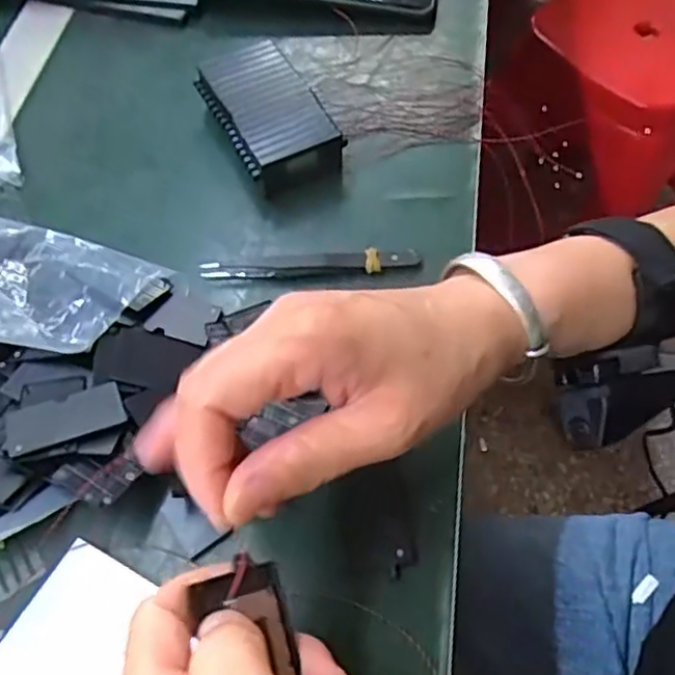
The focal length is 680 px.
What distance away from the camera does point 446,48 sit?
0.445 m

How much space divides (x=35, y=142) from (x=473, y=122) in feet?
0.895

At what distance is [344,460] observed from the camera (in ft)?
0.744

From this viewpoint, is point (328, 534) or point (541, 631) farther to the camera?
point (541, 631)

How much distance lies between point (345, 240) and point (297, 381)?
0.173 meters

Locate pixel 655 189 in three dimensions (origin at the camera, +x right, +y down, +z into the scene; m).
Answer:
(0.476, -0.221, 1.015)

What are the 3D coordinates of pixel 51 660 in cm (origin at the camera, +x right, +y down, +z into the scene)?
(-11.6, 13.1, 27.5)

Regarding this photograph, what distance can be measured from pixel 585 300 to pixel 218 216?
21.6cm

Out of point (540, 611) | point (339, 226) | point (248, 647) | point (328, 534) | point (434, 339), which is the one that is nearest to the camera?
point (248, 647)

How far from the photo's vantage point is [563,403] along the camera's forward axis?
12.11 inches

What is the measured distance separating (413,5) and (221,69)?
151 millimetres

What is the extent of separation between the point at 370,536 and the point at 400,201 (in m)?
0.195

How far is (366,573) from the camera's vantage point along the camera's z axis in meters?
0.288

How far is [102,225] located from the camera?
0.397 metres

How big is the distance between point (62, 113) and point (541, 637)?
44.8 centimetres

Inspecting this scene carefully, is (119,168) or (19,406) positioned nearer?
(19,406)

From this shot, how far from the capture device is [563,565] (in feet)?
1.442

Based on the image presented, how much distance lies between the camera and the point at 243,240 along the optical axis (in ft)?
1.267

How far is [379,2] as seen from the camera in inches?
18.65

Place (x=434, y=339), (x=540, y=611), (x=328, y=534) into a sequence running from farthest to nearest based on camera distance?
(x=540, y=611)
(x=328, y=534)
(x=434, y=339)

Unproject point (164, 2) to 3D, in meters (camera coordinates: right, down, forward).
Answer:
(-0.124, -0.239, 0.485)

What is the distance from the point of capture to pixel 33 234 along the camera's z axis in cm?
36.3

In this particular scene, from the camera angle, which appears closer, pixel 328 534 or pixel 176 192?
pixel 328 534
